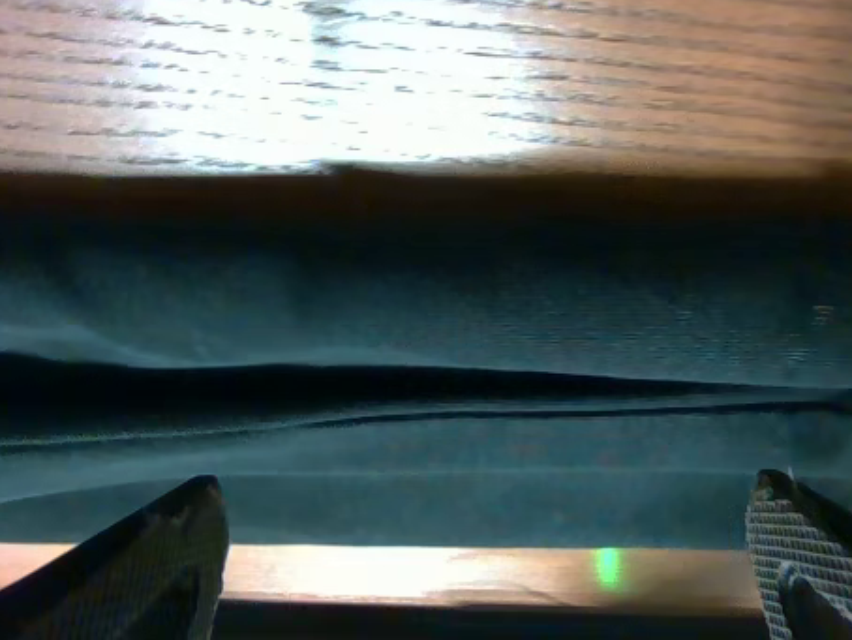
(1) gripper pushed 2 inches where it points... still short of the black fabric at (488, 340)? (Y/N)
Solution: N
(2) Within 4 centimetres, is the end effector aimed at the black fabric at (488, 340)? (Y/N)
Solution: Y
